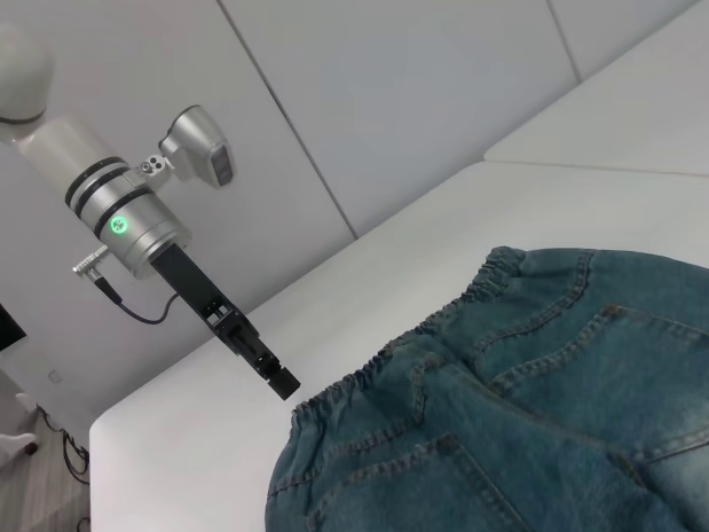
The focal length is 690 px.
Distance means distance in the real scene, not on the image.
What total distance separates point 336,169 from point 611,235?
398 mm

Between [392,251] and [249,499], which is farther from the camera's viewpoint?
[392,251]

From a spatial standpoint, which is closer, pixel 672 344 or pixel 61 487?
pixel 672 344

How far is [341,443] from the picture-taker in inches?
19.82

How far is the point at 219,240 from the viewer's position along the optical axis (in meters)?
0.861

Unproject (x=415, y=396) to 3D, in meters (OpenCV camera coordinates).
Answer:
(0.044, 0.095, 0.506)

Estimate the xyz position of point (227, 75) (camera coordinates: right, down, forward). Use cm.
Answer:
(-14.7, -22.1, 81.0)

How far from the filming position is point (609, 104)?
33.59 inches

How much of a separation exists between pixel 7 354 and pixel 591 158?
4.407 ft

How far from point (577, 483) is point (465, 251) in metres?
0.366

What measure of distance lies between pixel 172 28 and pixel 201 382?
15.45 inches

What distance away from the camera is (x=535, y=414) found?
437 mm

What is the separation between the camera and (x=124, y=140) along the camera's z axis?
79.1cm

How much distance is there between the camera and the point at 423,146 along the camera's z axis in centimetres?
92.5

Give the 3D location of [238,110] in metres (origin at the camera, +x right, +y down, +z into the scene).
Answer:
(-0.137, -0.184, 0.826)

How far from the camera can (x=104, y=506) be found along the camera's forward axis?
2.067ft

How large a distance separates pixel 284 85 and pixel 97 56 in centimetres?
20.8

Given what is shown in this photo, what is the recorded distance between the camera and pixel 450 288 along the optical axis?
659 millimetres

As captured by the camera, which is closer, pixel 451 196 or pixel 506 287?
pixel 506 287

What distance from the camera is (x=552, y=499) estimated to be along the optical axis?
0.374m

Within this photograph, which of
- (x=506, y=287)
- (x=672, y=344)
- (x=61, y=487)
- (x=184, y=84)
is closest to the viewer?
(x=672, y=344)

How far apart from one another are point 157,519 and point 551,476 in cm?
33.8

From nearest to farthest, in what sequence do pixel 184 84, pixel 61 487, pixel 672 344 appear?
pixel 672 344, pixel 184 84, pixel 61 487
